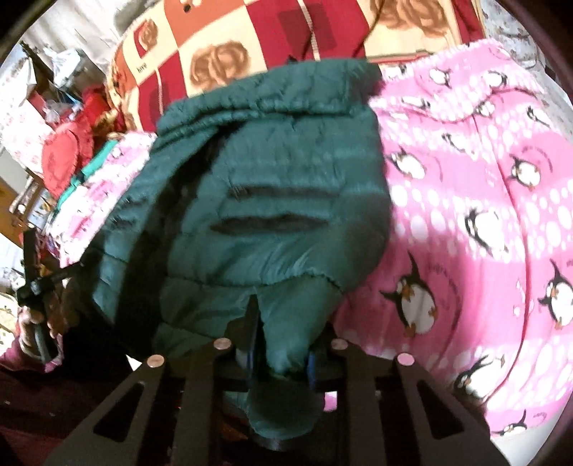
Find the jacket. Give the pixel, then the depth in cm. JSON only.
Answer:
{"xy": [272, 186], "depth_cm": 20.2}

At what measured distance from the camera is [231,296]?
164 millimetres

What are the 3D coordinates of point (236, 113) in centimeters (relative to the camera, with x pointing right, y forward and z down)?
(-6.4, 29.9, -20.7)

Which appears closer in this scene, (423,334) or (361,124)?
(423,334)

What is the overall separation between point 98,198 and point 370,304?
2.494ft

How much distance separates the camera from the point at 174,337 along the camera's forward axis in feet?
0.541

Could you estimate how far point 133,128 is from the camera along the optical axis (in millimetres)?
636

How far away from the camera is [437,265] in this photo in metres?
0.143

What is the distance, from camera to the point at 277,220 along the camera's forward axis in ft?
0.593

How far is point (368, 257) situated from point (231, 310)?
10.4 centimetres

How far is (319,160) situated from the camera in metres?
0.196

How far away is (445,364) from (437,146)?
0.242m

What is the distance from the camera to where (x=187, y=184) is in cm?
26.1

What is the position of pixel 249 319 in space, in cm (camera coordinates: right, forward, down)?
(-1.2, 9.2, 3.3)

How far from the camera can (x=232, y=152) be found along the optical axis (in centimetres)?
25.6

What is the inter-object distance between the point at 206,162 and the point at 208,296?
187 mm

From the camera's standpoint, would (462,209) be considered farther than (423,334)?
Yes

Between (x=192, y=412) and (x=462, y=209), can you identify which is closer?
(x=192, y=412)
